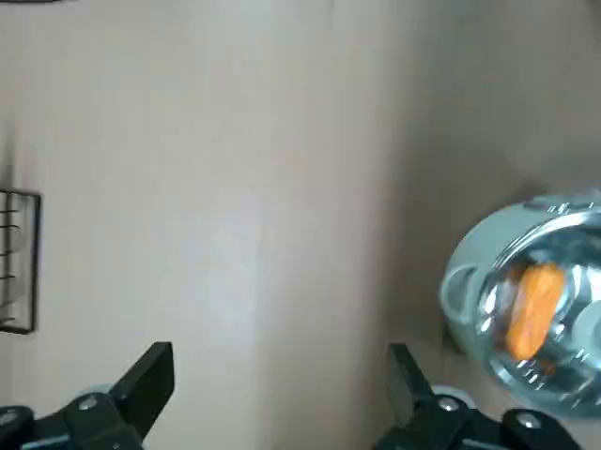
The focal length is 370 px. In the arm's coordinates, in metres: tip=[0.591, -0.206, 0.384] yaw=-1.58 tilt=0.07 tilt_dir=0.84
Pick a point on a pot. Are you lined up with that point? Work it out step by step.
Pot: at (470, 290)
Where the gripper would land: (315, 244)
Error right in the picture ≈ 0.181 m
Error up in the picture ≈ -0.038 m
Picture right, in the arm's axes = (cos(yaw), sin(yaw)) = (cos(-1.58), sin(-1.58)) = (-0.009, -1.000)
Picture up, in the arm's axes = (-sin(yaw), cos(yaw)) = (1.000, -0.009)
Move = error right · picture right + error up · picture up = 0.181 · (-0.009, -1.000) + (-0.038) · (1.000, -0.009) = (-0.040, -0.181) m
New position = tip + move = (0.591, -0.206) + (-0.040, -0.181) = (0.551, -0.387) m
Length of the move = √((-0.040)² + (-0.181)²) = 0.185 m
Lined up (within 0.02 m)? 0.185 ≥ 0.02, so no
